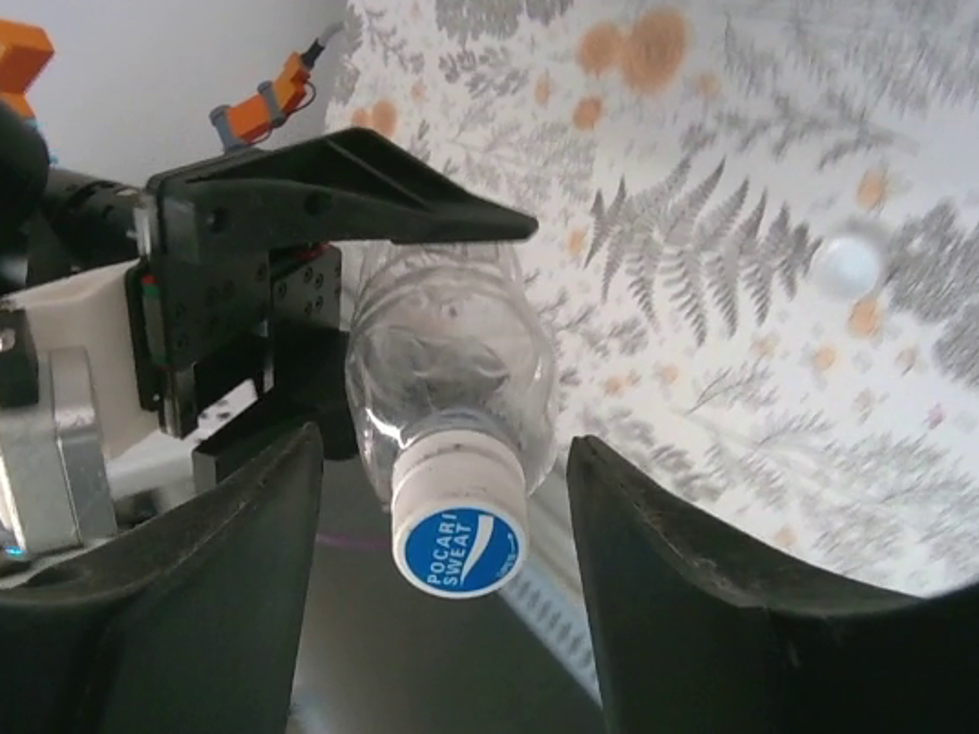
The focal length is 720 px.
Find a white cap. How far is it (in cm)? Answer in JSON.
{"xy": [459, 482], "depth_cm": 15.1}
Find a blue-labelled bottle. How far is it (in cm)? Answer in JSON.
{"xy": [452, 355], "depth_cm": 18.6}
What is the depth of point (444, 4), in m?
0.559
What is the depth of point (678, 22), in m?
0.401
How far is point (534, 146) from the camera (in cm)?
49.3
